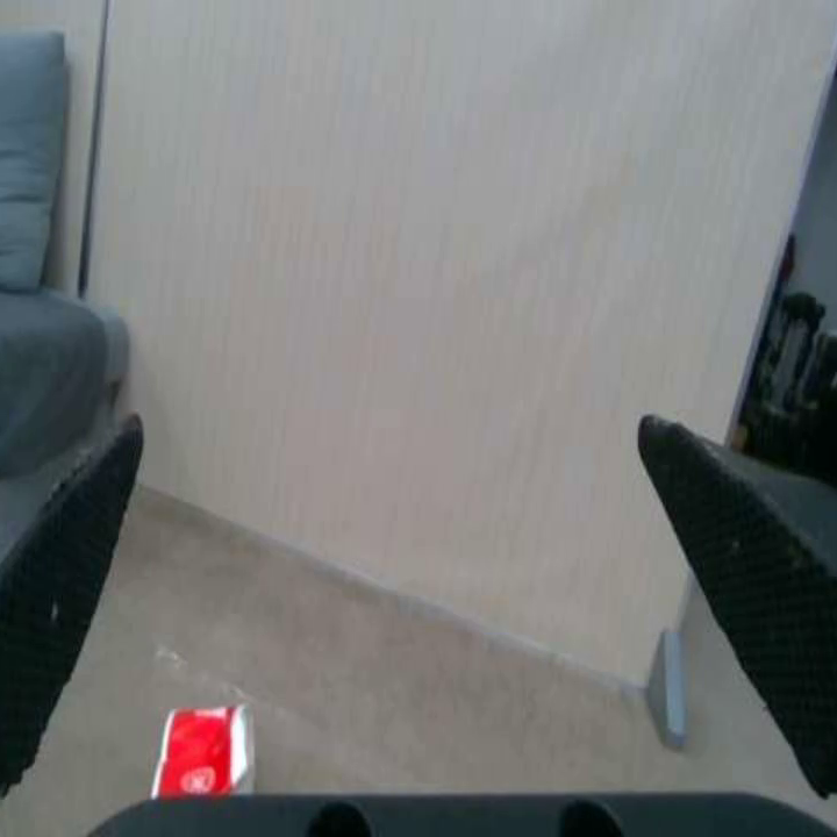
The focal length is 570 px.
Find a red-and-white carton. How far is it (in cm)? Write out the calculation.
Location: (205, 749)
Edges: (158, 753), (254, 748)
Size in the image = sqrt((254 - 158)^2 + (753 - 748)^2) = 96 px
True size: about 10.8 cm
Distance = focal length * true size / size in the image = 570 * 10.8 / 96 = 64.1 cm
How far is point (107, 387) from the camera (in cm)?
125.0
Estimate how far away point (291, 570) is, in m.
1.180
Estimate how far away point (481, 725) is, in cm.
91.6
